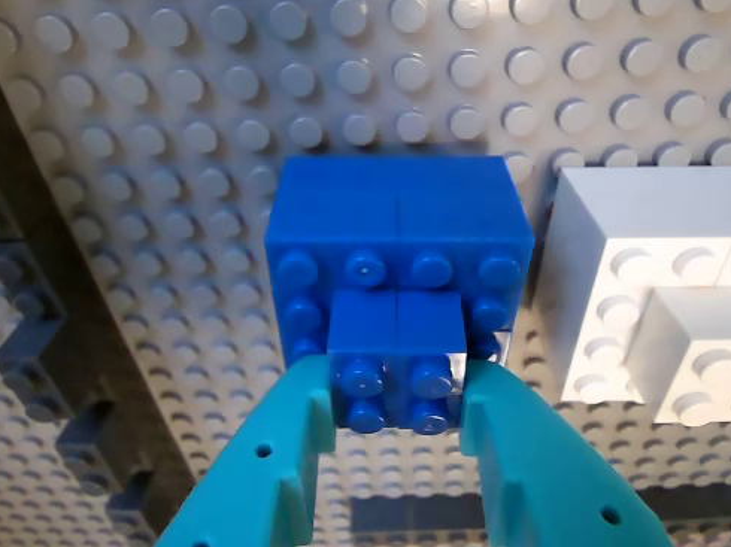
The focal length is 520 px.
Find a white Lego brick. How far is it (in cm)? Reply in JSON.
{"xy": [718, 352], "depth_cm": 5.9}
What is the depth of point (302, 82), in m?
0.070
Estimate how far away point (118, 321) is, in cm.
9.7
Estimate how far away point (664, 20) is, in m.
0.066
